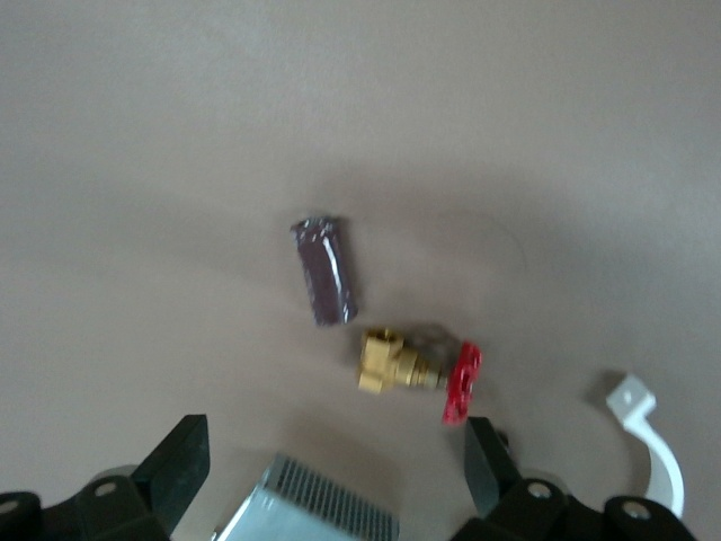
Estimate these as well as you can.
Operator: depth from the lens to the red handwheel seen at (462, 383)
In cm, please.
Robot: 25 cm.
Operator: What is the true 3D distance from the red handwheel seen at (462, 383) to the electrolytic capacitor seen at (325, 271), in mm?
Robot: 103 mm.
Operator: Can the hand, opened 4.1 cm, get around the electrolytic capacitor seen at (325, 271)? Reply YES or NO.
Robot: YES.
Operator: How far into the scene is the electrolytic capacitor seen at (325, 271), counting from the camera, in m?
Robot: 0.26 m.
